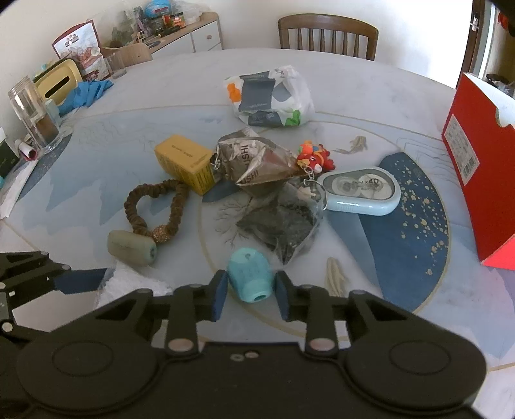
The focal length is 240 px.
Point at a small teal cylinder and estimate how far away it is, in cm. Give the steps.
Location: (251, 277)
Endpoints: (230, 284), (270, 264)
Size in pixels = √((270 − 230)² + (284 − 264)²) = 45 px
Actual size ≈ 2.6 cm
Depth = focal length × actual size ÷ size in pixels = 240 × 2.6 ÷ 45 = 13.9 cm
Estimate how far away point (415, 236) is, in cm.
17.5
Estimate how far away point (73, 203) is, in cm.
24.8
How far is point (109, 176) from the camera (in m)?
0.265
